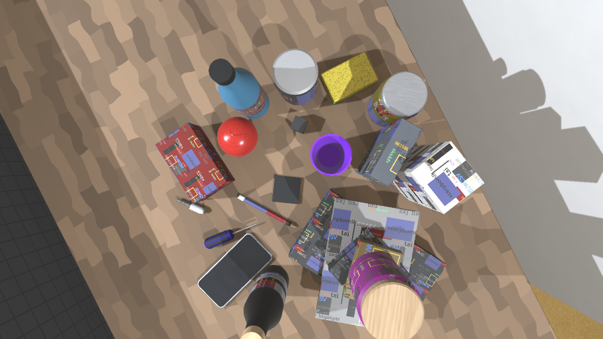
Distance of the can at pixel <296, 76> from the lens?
approximately 21.2 in
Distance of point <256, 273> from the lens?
approximately 25.6 in
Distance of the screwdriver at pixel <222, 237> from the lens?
approximately 25.2 in
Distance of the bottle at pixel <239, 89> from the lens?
approximately 18.8 in
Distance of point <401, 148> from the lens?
approximately 18.8 in
